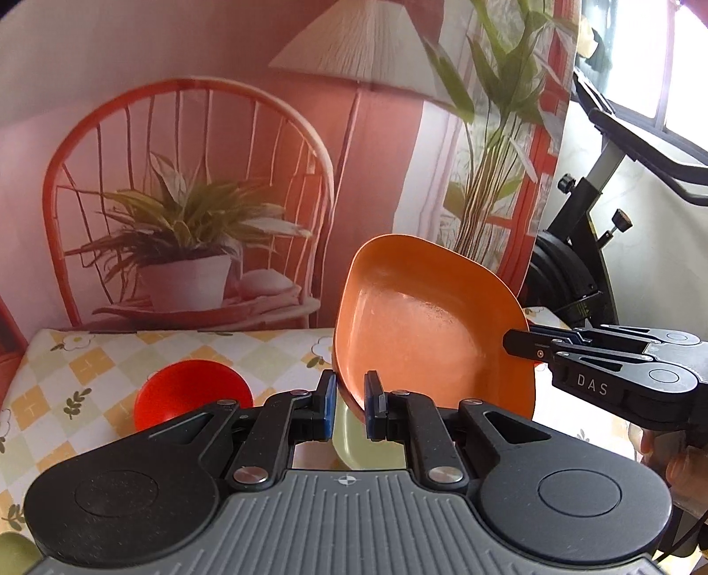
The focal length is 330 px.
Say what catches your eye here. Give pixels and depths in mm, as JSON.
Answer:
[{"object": "table", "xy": [275, 350], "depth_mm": 418}, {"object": "pale green plate", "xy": [349, 447], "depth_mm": 298}, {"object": "exercise bike", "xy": [571, 284], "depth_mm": 696}, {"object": "red bowl", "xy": [193, 392], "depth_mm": 314}, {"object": "orange rounded-square plate", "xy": [425, 336], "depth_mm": 212}]

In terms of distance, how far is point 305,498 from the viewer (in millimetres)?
53

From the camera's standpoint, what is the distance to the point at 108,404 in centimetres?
29.3

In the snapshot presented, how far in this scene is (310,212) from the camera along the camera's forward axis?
0.464 meters

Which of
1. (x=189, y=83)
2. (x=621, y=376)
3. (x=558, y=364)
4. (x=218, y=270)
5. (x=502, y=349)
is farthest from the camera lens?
(x=218, y=270)

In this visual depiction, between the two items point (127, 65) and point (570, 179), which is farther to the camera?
point (570, 179)

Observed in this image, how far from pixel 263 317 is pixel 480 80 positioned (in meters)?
0.537

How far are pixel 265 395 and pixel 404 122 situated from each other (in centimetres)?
40.6

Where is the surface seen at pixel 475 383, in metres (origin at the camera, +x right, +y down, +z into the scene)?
(0.086, 0.057, 0.206)

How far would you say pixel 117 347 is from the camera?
1.200ft

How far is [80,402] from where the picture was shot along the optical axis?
282 millimetres

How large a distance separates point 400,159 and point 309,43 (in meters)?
0.223

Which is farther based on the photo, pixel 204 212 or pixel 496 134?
pixel 496 134

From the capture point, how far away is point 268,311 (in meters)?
0.539

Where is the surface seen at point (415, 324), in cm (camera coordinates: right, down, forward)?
(4.5, 1.7, 21.4)

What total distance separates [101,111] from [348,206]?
36.6 cm

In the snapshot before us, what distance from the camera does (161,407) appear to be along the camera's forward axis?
0.286 meters

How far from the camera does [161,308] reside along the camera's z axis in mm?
456
